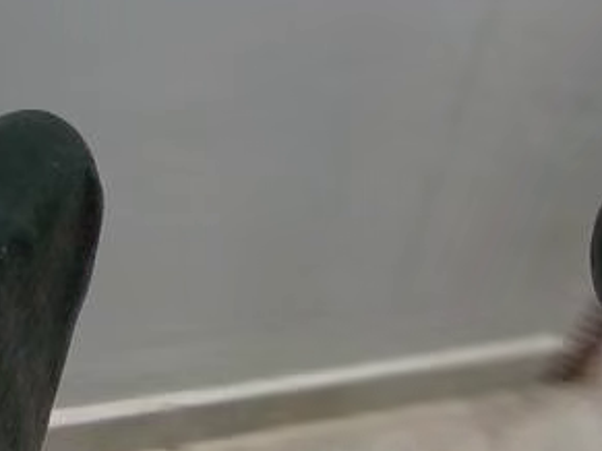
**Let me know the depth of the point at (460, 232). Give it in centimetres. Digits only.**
85.8

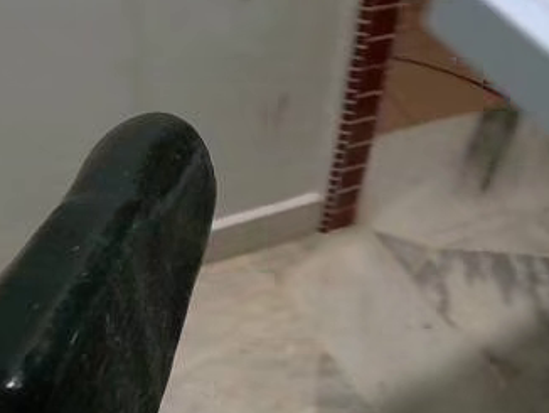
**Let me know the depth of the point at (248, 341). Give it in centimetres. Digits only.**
104.4

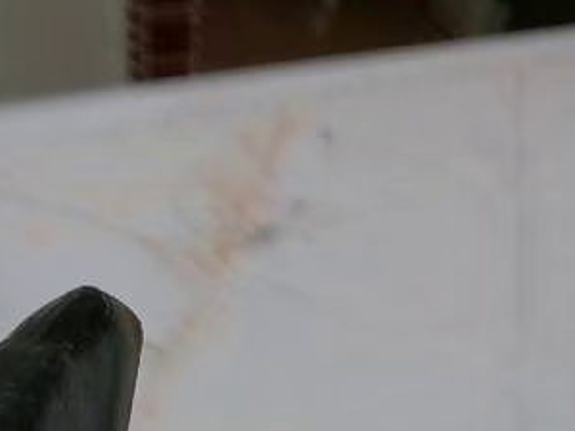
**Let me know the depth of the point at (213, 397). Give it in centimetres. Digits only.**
23.6

